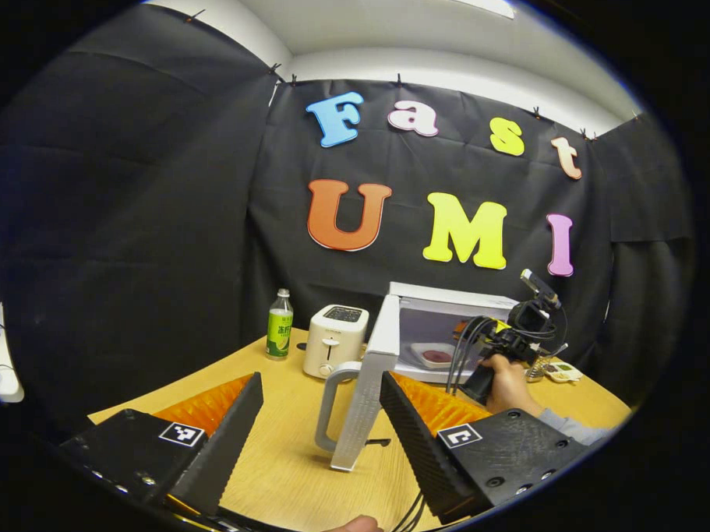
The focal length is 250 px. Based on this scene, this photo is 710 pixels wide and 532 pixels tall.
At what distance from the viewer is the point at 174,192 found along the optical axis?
0.582 m

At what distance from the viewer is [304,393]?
436 mm

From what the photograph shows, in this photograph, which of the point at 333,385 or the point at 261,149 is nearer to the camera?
the point at 333,385

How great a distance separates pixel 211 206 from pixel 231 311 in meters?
0.451

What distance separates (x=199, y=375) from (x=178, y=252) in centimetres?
45.6

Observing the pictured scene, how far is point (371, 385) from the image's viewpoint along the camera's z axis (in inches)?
7.73

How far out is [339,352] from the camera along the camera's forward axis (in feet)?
1.641

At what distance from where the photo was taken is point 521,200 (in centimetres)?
82.9

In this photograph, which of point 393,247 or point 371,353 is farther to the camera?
point 393,247

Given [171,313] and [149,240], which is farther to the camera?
[171,313]

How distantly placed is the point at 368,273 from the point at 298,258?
0.855 feet

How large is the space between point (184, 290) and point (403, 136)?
1066mm

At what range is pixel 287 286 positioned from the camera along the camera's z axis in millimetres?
894

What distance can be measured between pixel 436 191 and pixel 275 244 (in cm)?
65.5

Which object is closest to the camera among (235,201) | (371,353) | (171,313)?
(371,353)

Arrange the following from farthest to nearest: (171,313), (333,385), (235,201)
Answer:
(235,201) → (171,313) → (333,385)

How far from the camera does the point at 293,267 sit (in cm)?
89.3

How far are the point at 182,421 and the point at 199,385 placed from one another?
0.413m

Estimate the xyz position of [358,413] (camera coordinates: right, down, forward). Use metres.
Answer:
(0.007, 0.161, 0.200)

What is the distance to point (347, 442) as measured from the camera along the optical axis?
0.678 ft

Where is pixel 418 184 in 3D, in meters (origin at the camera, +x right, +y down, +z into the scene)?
(0.252, -0.355, 0.892)

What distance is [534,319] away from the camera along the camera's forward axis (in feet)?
0.908

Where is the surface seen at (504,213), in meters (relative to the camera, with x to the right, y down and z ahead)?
(0.599, -0.231, 0.843)
